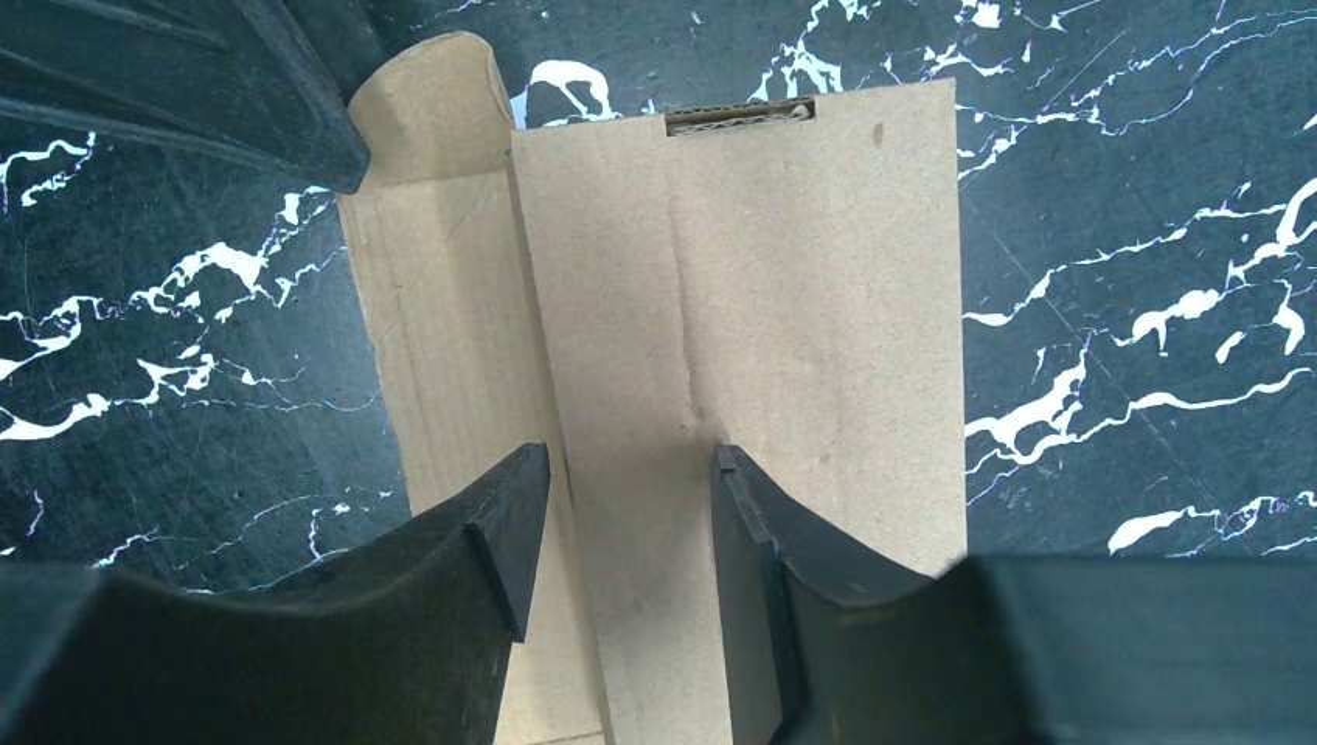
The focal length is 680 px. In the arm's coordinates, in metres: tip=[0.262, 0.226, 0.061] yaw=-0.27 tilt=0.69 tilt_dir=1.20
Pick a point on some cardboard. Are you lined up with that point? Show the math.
Cardboard: at (738, 232)
Spot straight below the gripper: (624, 458)
Offset right in the picture ≈ 0.023 m
Offset up in the picture ≈ 0.049 m
Picture right, in the arm's axes = (cos(yaw), sin(yaw)) = (cos(-0.27), sin(-0.27)) = (0.964, -0.267)
Picture up, in the arm's axes = (-sin(yaw), cos(yaw)) = (0.267, 0.964)
Move = offset right * picture right + offset up * picture up = 0.023 * (0.964, -0.267) + 0.049 * (0.267, 0.964) = (0.035, 0.041) m
New position = tip + move = (0.262, 0.226) + (0.035, 0.041) = (0.297, 0.267) m
Distance to move = sqrt(0.035^2 + 0.041^2) = 0.054 m
Lined up (within 0.02 m)? 0.054 >= 0.02, so no
